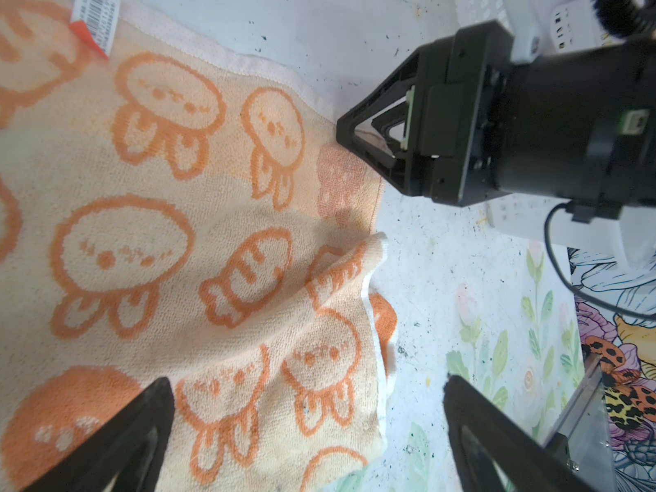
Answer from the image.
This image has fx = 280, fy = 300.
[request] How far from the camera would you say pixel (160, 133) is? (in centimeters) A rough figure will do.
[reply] The depth is 13 cm.
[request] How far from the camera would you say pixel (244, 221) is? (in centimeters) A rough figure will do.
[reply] The depth is 16 cm.
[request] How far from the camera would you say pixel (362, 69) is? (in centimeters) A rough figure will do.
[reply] The depth is 22 cm.
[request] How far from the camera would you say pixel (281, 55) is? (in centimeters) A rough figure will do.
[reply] The depth is 18 cm.
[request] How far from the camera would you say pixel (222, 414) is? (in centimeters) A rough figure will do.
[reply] The depth is 15 cm.
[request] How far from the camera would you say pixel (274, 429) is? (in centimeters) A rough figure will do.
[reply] The depth is 16 cm.
